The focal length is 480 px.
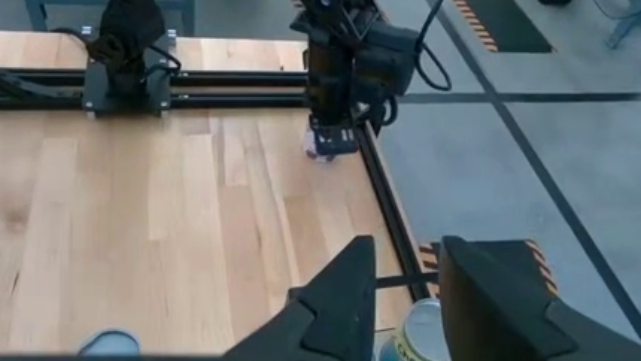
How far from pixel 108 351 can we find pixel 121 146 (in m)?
0.337

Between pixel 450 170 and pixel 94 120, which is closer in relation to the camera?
pixel 94 120

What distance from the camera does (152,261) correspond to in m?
0.636

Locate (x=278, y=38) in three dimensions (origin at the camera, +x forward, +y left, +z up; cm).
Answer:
(244.9, 21.0, 71.8)

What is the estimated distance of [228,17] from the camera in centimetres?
251.6

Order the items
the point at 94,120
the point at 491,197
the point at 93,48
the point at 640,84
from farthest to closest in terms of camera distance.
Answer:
1. the point at 640,84
2. the point at 491,197
3. the point at 94,120
4. the point at 93,48

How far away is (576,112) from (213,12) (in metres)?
1.992

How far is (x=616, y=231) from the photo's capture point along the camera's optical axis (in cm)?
199.8

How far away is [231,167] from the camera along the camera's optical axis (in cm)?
75.6

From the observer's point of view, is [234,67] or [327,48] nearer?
[327,48]

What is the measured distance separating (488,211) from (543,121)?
780 millimetres

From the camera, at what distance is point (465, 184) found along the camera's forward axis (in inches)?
79.64

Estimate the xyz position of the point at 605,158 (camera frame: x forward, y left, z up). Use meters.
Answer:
(2.304, -1.432, 0.108)

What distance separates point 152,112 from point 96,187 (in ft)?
0.516

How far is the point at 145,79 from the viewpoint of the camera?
78.7 centimetres

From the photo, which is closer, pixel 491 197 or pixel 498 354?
pixel 498 354

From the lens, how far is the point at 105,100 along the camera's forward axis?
764 millimetres

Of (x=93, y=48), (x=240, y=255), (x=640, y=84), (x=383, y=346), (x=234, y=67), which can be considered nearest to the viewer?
(x=383, y=346)

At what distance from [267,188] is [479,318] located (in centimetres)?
66.9

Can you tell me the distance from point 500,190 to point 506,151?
0.849 feet

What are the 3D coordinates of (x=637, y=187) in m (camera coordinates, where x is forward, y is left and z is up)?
(2.209, -1.534, -0.033)

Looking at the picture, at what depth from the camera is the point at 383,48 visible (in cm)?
55.4

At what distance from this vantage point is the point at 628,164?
2.302m
